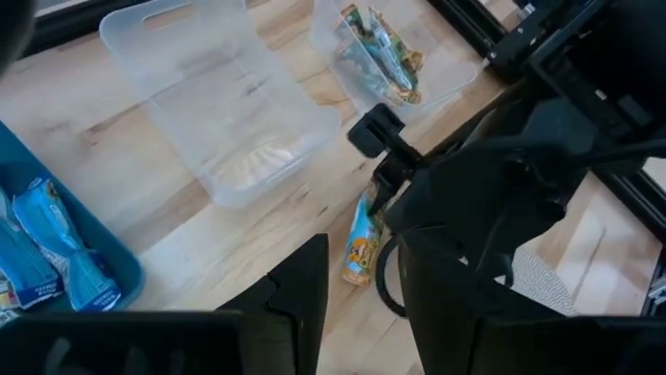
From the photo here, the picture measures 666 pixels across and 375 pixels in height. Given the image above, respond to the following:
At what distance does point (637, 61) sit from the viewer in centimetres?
16.5

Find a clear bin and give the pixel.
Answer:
(218, 104)

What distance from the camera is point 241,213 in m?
0.34

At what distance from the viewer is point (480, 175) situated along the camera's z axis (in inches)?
6.77

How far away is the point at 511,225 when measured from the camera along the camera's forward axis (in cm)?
17.3

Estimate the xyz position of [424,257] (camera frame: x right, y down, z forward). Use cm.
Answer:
(2.2, 1.7, 8.4)

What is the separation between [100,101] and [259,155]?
165 millimetres

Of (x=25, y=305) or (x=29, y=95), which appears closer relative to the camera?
(x=25, y=305)

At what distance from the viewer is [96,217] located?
30.0 centimetres

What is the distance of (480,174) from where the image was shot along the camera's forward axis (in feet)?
0.56

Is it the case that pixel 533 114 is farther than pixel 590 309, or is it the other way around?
pixel 590 309

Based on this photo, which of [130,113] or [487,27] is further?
[487,27]

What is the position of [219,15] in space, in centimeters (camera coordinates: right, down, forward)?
(-14.5, -21.8, 41.5)

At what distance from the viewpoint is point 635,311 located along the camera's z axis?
1.561 feet

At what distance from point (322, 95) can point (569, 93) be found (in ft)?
0.97

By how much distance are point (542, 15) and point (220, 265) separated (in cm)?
68.5

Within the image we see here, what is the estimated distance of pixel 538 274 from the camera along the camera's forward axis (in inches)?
17.06

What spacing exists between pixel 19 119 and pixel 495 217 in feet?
1.32
